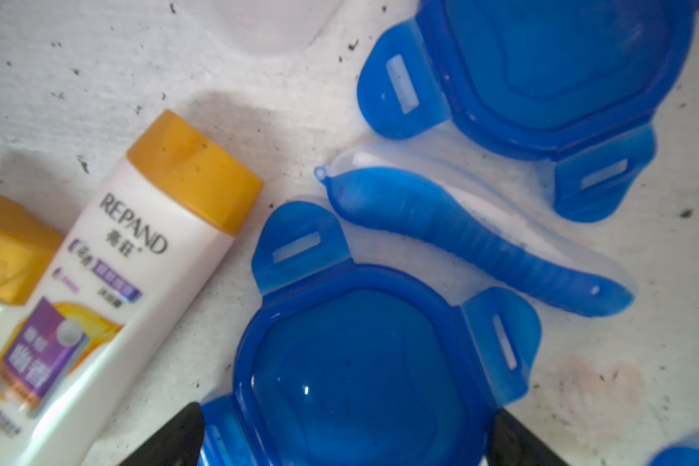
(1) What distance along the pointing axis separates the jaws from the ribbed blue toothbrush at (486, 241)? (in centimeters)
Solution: 2.0 cm from the fingertips.
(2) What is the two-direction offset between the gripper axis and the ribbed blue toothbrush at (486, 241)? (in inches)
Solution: The gripper should go 1.9 in right and 2.0 in up.
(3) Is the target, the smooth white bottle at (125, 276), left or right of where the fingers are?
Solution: Left, that's it.
